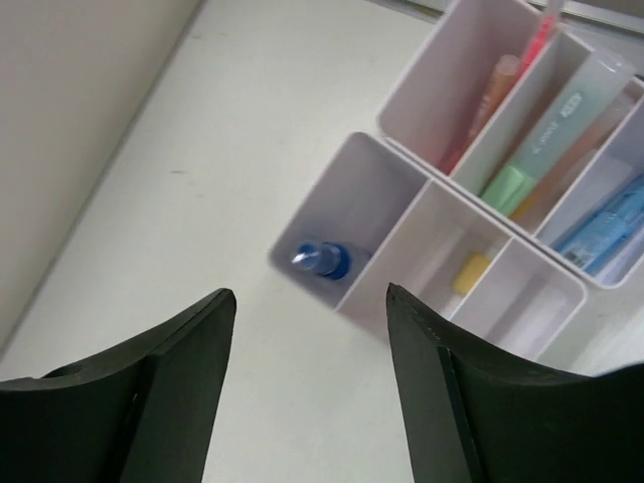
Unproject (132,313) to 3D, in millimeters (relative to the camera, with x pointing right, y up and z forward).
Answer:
(-228, -82, 470)

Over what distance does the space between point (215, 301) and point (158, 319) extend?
1.192ft

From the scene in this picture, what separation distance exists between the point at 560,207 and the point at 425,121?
0.092 m

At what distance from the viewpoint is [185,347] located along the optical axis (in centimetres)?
9.9

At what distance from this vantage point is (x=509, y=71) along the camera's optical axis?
0.711 ft

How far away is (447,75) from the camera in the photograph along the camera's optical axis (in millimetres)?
233

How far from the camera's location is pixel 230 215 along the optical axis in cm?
42.7

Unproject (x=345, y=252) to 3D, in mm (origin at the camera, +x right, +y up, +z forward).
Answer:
(14, -5, 251)

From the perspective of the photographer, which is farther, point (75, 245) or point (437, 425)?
point (75, 245)

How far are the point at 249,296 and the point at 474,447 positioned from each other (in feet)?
1.148

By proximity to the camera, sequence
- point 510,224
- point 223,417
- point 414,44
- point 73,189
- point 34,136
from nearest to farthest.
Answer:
1. point 510,224
2. point 414,44
3. point 223,417
4. point 34,136
5. point 73,189

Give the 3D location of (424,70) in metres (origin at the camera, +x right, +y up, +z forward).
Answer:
(0.056, 0.096, 0.219)

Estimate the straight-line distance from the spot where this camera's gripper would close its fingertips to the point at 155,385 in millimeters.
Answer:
74

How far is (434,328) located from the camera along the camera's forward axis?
99mm

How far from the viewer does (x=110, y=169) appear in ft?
1.766

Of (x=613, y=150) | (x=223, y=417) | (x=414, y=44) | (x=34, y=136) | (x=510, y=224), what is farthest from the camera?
(x=34, y=136)

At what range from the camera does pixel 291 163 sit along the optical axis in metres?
0.403

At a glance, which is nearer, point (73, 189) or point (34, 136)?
point (34, 136)

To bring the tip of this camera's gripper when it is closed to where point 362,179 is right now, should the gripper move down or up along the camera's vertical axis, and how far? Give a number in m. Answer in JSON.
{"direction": "up", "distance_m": 0.058}

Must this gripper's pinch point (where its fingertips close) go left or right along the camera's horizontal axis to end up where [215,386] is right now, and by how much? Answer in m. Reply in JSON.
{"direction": "left", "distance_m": 0.029}

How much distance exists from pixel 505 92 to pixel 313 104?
0.219m

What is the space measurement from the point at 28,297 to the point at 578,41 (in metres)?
0.700

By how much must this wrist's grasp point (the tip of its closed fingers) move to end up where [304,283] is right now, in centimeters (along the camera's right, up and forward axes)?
(-0.6, -0.4, 8.6)

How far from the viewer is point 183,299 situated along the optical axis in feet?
1.437

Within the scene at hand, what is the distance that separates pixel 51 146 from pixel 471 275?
1.677ft

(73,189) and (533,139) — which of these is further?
(73,189)

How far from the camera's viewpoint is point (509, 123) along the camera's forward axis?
226 mm
